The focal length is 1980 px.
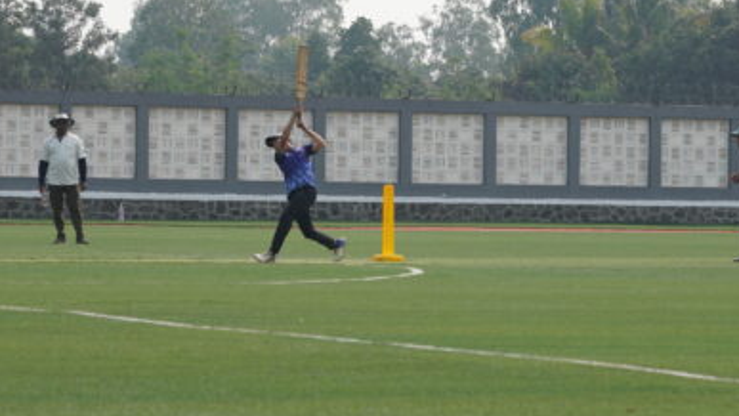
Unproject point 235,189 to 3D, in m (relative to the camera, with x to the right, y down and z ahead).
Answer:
(-3.39, -0.46, 50.21)

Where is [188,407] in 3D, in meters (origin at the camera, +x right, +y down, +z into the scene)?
(-0.86, 0.94, 9.36)

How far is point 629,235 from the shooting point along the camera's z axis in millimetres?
38953

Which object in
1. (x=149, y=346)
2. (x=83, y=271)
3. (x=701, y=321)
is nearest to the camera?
(x=149, y=346)

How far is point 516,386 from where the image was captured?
1044 centimetres

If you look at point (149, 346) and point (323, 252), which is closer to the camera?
point (149, 346)

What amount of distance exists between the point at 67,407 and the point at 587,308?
771cm

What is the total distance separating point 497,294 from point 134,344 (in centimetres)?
616

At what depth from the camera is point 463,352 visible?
1225 cm

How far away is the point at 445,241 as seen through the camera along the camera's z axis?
33353 millimetres

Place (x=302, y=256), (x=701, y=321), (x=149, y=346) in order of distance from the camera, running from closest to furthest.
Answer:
1. (x=149, y=346)
2. (x=701, y=321)
3. (x=302, y=256)

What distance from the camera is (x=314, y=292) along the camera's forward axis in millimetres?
17733

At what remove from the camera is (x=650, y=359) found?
1196cm

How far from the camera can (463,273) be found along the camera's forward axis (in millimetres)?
21765

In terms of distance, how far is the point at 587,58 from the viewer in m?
79.4

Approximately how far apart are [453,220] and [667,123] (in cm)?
703

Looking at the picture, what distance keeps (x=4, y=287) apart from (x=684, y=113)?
3787cm

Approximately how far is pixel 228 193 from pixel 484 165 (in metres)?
6.96

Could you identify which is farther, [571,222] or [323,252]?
[571,222]

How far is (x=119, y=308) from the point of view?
15336 mm

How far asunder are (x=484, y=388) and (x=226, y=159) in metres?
40.4

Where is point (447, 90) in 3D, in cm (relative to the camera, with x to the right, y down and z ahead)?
(287, -430, 7271)

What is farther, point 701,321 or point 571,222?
point 571,222
